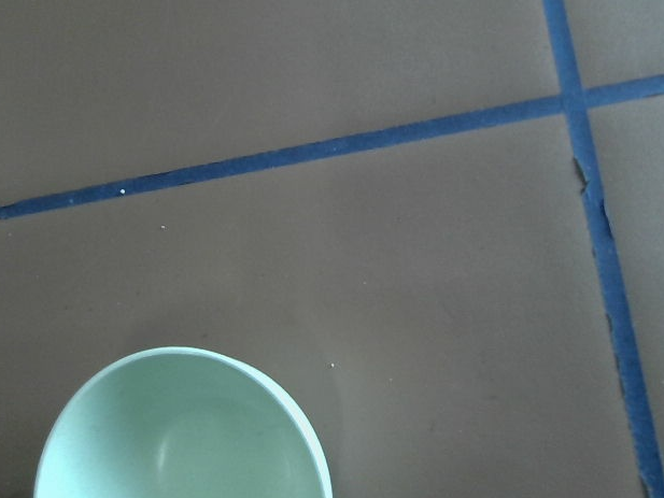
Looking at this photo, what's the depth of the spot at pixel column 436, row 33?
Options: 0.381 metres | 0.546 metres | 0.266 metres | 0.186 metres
0.266 metres

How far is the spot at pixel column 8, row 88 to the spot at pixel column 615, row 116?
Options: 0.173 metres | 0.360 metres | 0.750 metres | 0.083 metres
0.360 metres

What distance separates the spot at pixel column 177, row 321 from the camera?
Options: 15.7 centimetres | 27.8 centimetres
27.8 centimetres

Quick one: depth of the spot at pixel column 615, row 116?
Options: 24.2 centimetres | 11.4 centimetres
24.2 centimetres

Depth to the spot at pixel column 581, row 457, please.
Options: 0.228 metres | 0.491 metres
0.228 metres

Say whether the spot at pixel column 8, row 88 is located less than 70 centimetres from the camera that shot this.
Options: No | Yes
Yes

